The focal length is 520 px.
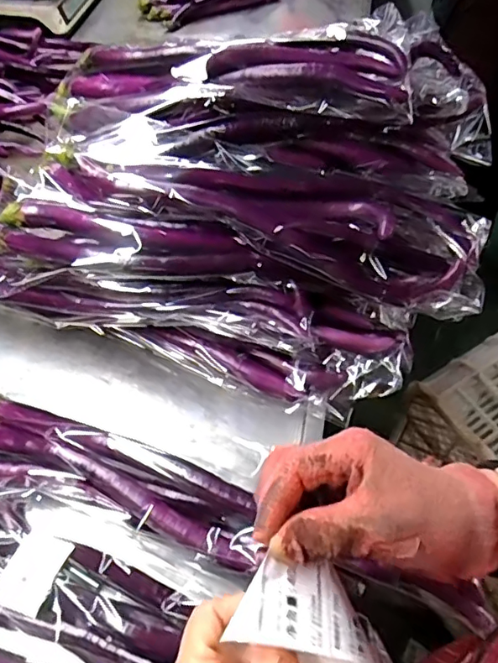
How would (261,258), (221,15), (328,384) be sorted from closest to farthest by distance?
(261,258) < (328,384) < (221,15)

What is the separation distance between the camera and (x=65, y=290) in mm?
573

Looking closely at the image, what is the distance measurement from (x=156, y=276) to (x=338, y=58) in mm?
312

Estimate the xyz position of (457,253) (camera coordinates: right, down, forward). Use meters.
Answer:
(0.220, -0.082, 0.548)

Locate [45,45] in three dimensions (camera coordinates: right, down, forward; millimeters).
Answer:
(-473, -664, 1154)

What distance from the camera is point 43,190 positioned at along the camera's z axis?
0.547 meters

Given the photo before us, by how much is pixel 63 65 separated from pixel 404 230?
36.61 inches

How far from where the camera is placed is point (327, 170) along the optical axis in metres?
0.604

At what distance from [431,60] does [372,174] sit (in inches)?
6.02

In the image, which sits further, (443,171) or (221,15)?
(221,15)

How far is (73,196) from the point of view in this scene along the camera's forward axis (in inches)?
21.39

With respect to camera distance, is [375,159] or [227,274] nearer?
[227,274]

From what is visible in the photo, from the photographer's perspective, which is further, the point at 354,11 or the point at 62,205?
the point at 354,11

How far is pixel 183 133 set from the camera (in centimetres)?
58.4

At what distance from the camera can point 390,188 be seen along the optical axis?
0.582 m

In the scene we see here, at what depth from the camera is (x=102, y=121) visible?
59.8cm

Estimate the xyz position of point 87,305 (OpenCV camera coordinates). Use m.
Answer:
(-0.179, -0.030, 0.581)

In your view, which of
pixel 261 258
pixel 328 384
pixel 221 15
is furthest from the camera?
pixel 221 15

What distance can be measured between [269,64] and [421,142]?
20.2cm

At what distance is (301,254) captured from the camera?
51.7 cm

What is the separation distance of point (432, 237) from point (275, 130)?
8.31 inches

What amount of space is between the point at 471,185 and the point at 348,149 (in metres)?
0.158

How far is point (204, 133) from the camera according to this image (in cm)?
58.0
